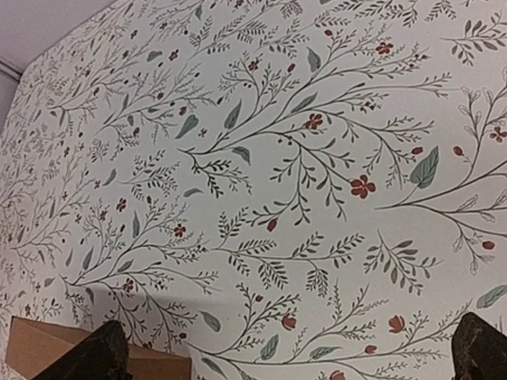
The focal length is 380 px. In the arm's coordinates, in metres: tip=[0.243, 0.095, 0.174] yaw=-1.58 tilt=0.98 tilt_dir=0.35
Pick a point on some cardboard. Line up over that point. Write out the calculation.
Cardboard: at (36, 344)
Going straight down, the gripper lands at: (407, 324)
Offset right in the image: about -0.296 m
Offset up in the image: about -0.034 m
Image right, in the arm's axes = (cos(yaw), sin(yaw)) = (cos(-1.58), sin(-1.58)) = (-0.009, -1.000)
Image up, in the arm's axes = (-sin(yaw), cos(yaw)) = (1.000, -0.009)
Move = offset right * image right + offset up * image up = -0.296 * (-0.009, -1.000) + (-0.034) * (1.000, -0.009) = (-0.031, 0.296) m
New position = tip + move = (0.243, 0.095) + (-0.031, 0.296) = (0.212, 0.391) m
Length of the move = sqrt((-0.031)^2 + 0.296^2) = 0.298 m
Lined up to begin with (within 0.02 m)? 0.298 >= 0.02, so no
